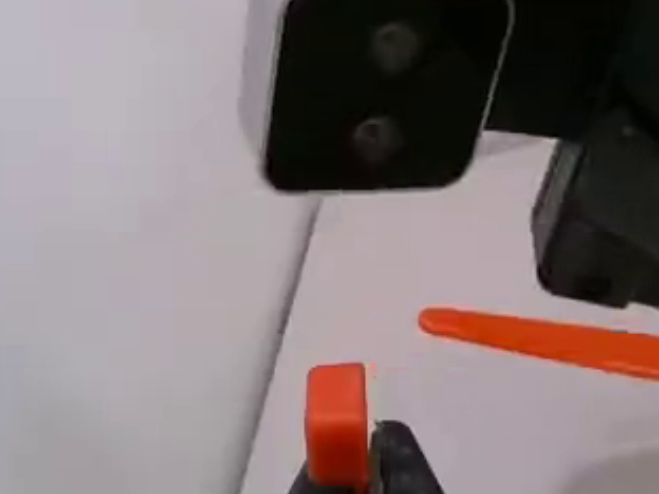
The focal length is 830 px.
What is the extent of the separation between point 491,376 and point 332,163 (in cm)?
58.6

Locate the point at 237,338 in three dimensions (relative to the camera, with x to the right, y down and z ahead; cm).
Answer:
(-8.7, 8.6, 80.1)

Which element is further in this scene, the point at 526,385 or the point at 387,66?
the point at 526,385

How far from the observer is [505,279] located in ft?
2.64

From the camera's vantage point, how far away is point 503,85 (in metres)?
0.16

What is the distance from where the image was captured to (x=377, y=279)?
0.89 meters

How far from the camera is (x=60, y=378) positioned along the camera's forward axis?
0.57 m

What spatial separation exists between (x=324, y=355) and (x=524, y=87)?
0.67 meters

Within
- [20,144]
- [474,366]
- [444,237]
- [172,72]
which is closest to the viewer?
[20,144]

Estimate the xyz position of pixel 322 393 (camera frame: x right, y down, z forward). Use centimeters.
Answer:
(-0.1, 1.5, 8.7)

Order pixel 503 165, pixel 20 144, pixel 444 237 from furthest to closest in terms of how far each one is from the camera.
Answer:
pixel 503 165 > pixel 444 237 > pixel 20 144

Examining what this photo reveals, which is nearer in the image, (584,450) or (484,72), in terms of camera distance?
(484,72)

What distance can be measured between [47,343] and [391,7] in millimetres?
487

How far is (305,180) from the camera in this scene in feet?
0.48

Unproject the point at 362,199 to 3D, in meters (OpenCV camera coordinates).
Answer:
(0.042, -0.062, 1.052)

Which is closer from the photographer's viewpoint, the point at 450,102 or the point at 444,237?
the point at 450,102

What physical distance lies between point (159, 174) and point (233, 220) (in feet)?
0.42

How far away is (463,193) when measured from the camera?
966mm

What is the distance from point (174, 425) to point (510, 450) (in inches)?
10.31

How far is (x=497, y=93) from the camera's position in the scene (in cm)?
16.0

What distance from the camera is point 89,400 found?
0.59 metres

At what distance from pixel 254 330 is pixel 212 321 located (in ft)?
0.26

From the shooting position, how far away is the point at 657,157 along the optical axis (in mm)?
124
